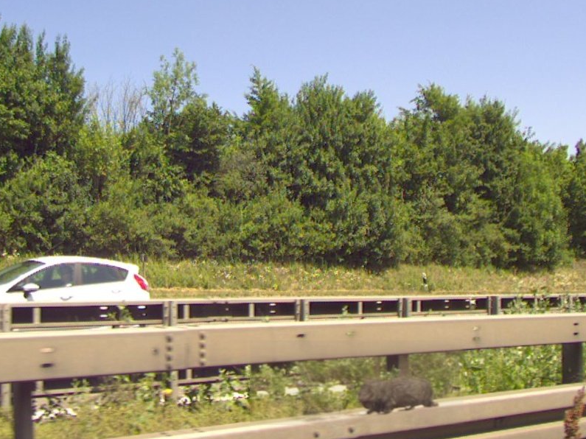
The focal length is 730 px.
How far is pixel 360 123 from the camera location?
1511 inches

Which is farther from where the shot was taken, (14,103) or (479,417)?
(14,103)

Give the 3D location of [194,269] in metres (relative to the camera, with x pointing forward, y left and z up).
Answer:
(13.43, 1.84, -0.91)

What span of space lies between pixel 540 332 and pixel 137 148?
2835cm

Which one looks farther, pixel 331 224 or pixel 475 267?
pixel 475 267

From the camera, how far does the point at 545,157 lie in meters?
51.4

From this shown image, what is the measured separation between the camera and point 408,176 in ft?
139

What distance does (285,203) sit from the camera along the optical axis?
34422mm

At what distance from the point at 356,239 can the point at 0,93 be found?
1841 centimetres

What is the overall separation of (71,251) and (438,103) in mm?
27254

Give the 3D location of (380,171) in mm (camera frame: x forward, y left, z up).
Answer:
(40500, -4478, 2455)

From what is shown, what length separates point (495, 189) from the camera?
1789 inches

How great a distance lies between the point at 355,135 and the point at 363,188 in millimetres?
2728

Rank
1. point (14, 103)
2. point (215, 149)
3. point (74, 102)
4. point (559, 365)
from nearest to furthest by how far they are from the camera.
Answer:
1. point (559, 365)
2. point (14, 103)
3. point (74, 102)
4. point (215, 149)

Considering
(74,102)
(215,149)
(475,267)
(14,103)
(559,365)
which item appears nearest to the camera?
(559,365)

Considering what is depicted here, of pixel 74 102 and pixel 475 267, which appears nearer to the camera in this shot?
pixel 74 102

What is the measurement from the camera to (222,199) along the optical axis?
33117 mm

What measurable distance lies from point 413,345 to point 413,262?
3592 cm

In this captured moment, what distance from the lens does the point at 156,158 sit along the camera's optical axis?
3236 cm

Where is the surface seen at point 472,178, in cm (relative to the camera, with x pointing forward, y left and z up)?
(4356, -978, 213)

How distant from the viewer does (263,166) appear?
3632cm

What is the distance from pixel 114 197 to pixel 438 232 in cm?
1992

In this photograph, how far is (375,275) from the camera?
1440 inches
